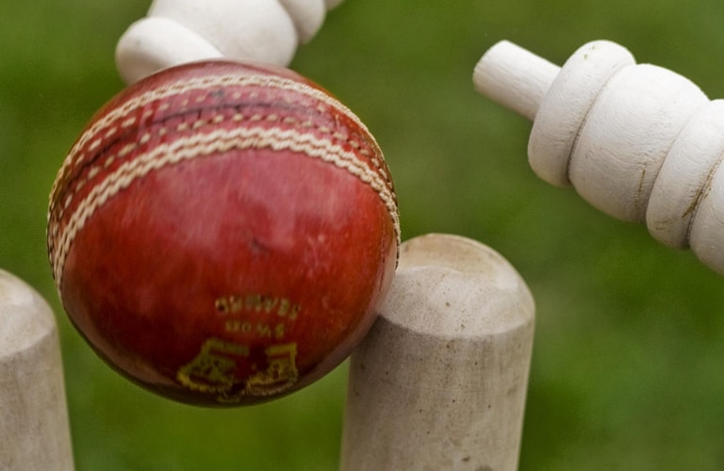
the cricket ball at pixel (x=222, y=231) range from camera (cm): 28
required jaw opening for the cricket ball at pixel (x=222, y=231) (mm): 72
